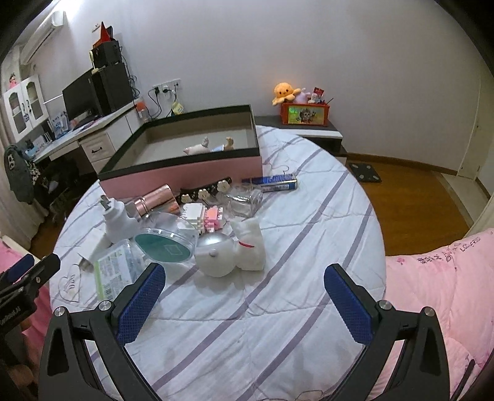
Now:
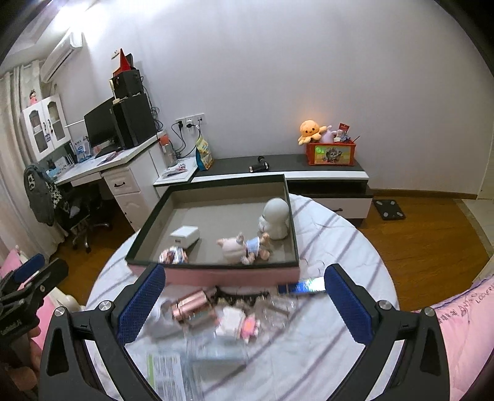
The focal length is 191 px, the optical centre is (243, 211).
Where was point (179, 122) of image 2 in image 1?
[156, 88]
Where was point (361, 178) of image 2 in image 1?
[335, 136]
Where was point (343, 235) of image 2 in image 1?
[307, 149]
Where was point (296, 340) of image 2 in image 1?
[263, 228]
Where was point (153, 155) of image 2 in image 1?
[130, 120]
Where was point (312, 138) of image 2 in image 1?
[286, 98]
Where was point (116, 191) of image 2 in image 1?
[93, 157]
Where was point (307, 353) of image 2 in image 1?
[276, 241]
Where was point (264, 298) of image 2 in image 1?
[226, 183]
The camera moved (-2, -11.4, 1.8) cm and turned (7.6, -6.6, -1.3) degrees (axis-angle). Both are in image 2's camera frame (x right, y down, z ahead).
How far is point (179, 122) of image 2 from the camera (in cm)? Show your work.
Same point in image 1: (156, 88)
Lens distortion: too large to triangulate
Depth ≈ 133.3 cm
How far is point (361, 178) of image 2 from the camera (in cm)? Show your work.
Same point in image 1: (335, 136)
Lens distortion: too large to triangulate
Depth ≈ 100.6 cm
